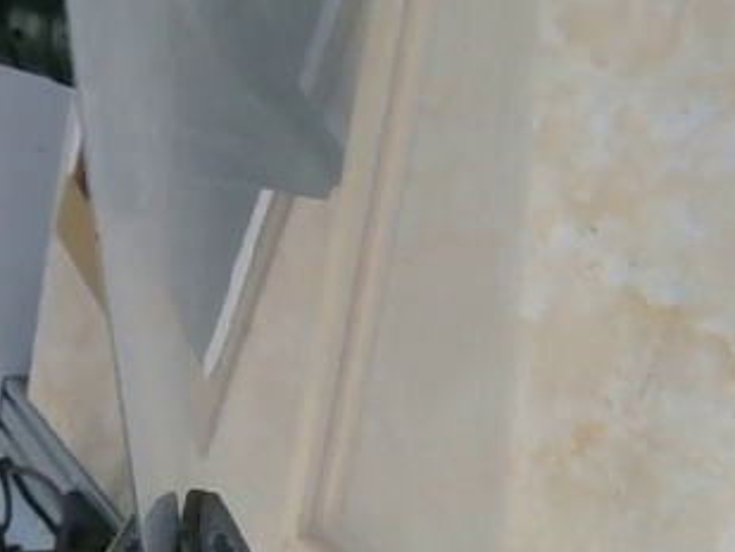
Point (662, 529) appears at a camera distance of 0.340 m.
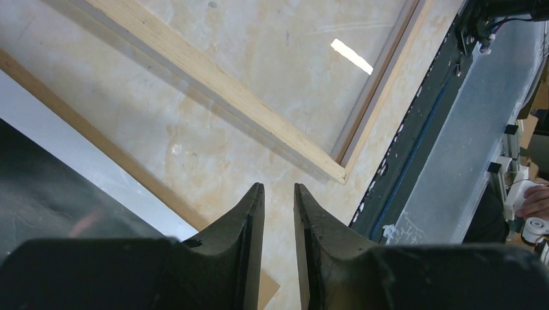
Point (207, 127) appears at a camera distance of 0.204 m.
